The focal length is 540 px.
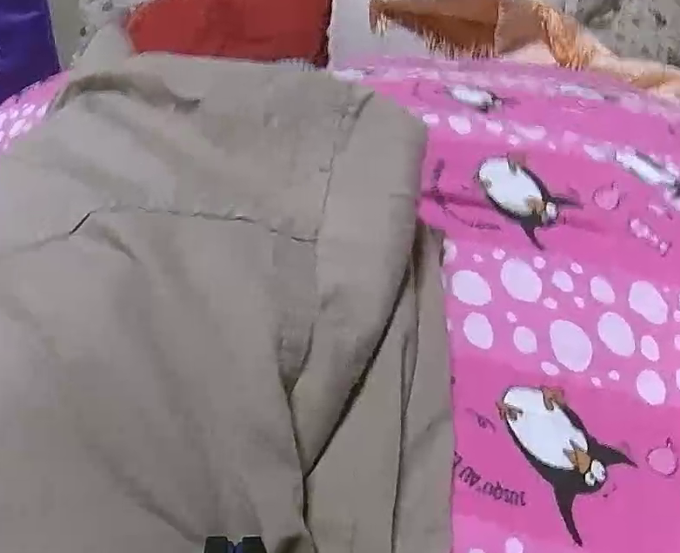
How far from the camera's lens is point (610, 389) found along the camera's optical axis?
0.178m

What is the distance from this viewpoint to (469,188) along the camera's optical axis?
10.31 inches

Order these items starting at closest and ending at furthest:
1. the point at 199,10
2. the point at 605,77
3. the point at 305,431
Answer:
the point at 305,431
the point at 605,77
the point at 199,10

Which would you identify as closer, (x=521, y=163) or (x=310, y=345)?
(x=310, y=345)

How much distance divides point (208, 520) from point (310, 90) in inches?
6.60

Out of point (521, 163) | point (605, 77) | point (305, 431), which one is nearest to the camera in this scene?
point (305, 431)

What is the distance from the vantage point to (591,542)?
0.130 m

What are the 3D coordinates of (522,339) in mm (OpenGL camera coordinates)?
(70, -20, -196)

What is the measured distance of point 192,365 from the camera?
13.5cm

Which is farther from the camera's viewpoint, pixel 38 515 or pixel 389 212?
pixel 389 212

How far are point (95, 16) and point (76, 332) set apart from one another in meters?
1.101

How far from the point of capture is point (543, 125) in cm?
31.5

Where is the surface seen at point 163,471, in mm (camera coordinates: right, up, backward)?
(-42, -46, -116)

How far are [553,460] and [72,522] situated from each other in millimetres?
140

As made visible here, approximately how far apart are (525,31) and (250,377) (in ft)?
2.211

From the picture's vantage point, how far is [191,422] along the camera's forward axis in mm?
125

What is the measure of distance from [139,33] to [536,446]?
3.030ft

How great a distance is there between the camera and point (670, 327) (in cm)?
19.8

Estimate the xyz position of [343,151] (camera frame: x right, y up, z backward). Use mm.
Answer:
(3, 45, -189)

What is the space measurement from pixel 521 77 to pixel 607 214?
0.737ft

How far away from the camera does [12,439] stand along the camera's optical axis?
0.113m

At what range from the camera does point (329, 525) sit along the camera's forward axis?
0.405ft

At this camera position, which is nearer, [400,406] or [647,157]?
[400,406]
